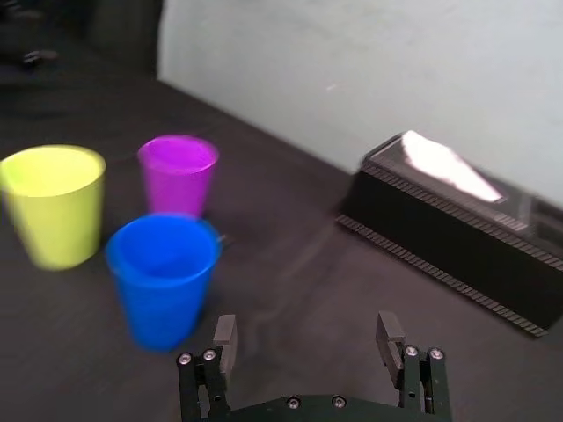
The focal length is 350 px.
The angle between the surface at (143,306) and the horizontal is 82°.
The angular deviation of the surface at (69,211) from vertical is 8°.
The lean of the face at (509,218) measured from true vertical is 89°.
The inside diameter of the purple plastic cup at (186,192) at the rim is 6.0 cm.
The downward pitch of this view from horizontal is 34°.
